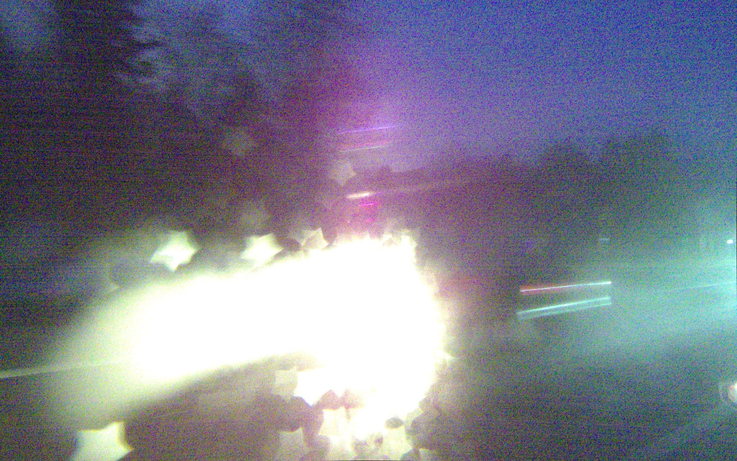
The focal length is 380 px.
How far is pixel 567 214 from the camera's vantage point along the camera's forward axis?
45749mm

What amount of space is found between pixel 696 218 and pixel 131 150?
35.2m

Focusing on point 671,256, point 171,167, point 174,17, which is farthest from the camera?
point 671,256

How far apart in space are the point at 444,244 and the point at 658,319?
3.71 m

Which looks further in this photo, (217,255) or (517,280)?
(217,255)

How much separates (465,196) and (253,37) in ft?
190

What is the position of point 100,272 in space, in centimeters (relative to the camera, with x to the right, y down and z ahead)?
(-795, 111, 1110)

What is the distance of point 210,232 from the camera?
15.4 metres

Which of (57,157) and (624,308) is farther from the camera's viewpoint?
(57,157)

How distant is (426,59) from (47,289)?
11.5m

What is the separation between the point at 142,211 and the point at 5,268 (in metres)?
4.80

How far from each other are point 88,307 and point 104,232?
2.57 metres

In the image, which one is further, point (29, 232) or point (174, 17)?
point (29, 232)

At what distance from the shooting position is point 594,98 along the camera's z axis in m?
1.08

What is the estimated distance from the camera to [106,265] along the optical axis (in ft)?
38.2

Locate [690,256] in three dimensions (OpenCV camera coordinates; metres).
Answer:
(19.18, 1.34, 22.72)

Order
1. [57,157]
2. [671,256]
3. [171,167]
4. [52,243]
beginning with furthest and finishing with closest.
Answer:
[671,256], [171,167], [57,157], [52,243]

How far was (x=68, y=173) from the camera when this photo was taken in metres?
13.3

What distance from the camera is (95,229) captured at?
520 inches

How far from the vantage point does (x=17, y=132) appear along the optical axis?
14222 millimetres

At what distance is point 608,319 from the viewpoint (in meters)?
4.99

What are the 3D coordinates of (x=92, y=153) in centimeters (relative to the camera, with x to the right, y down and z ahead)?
(-1037, -284, 1406)

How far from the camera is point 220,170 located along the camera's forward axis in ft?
55.6
